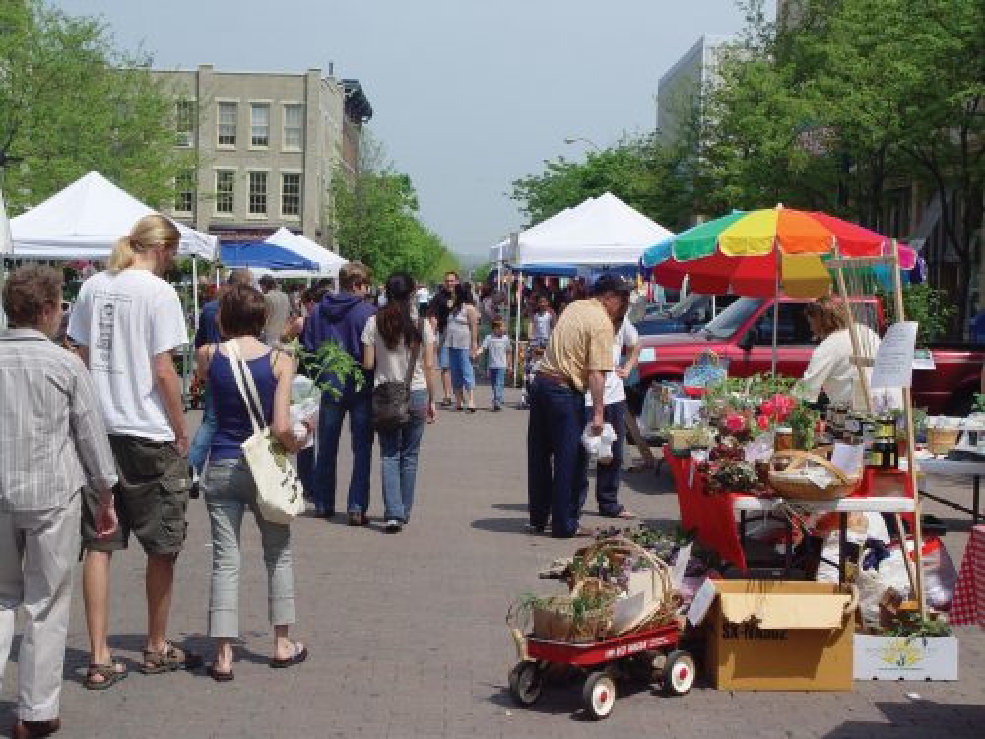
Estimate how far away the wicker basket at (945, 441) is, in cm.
1008.6
